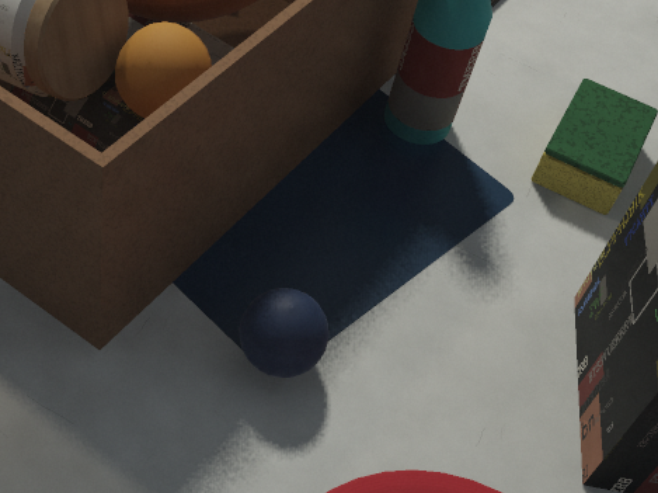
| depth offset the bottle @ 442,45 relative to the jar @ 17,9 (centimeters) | 14.9 |
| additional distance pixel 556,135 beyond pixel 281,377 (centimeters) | 15.8 |
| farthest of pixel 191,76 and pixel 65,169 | pixel 191,76 |
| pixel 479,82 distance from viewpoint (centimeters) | 90.3 |
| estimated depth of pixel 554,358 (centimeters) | 73.1 |
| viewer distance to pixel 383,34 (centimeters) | 80.9 |
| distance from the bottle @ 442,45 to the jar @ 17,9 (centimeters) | 30.3 |
